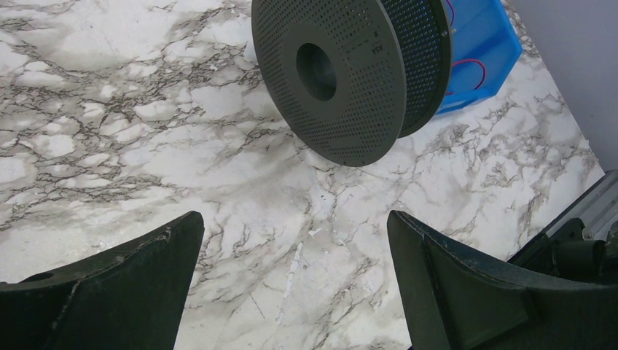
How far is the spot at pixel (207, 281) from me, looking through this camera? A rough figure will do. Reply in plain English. The spot at pixel (207, 281) lies at roughly 31 centimeters from the camera.
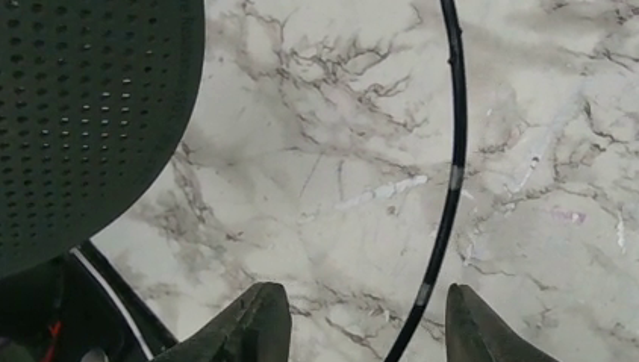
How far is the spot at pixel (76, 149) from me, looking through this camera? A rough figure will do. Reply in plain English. The spot at pixel (76, 149) lies at roughly 17 centimeters from the camera.
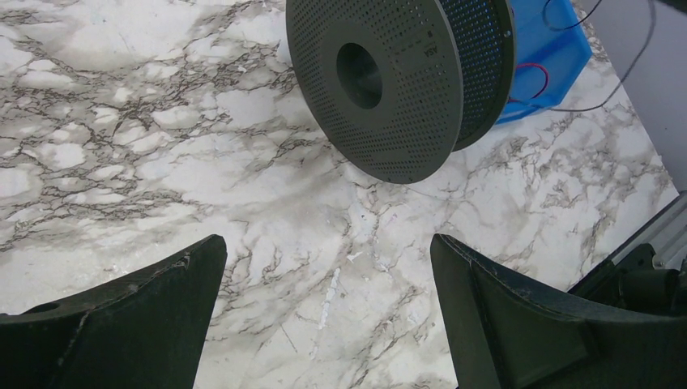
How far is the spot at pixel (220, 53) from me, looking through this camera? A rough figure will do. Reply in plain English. The spot at pixel (220, 53) lies at roughly 35 centimeters from the camera.
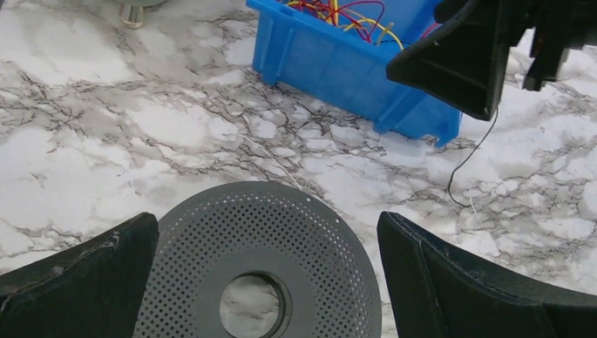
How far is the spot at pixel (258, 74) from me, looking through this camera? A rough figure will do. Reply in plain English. The spot at pixel (258, 74) lies at roughly 43 centimeters from the camera.
